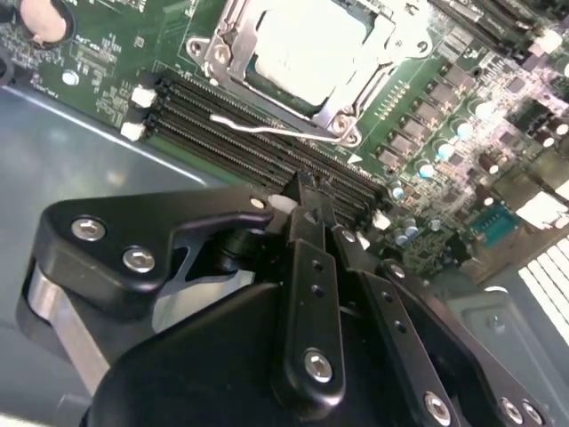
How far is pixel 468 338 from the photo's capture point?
0.098 meters

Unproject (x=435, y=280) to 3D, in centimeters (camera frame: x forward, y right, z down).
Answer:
(25.3, 11.0, 4.9)

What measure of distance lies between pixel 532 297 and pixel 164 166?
21.4 centimetres

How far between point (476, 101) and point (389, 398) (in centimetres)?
16.3

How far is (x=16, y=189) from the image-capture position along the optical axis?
197mm

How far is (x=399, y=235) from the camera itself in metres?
0.228

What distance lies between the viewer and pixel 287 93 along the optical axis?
0.588 feet

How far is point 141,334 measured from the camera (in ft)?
0.221

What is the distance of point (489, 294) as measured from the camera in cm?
20.0

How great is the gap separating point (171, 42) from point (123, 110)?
0.048 meters

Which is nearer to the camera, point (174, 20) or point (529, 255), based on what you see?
point (174, 20)

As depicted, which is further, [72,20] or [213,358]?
[72,20]

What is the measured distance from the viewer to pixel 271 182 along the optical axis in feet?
0.700

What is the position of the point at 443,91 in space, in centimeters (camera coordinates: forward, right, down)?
(17.2, 7.9, -5.9)

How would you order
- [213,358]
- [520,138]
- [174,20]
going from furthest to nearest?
[520,138]
[174,20]
[213,358]

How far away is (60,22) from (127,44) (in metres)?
0.029

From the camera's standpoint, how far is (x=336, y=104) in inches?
7.05

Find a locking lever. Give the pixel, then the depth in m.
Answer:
[268,127], 0.193 m
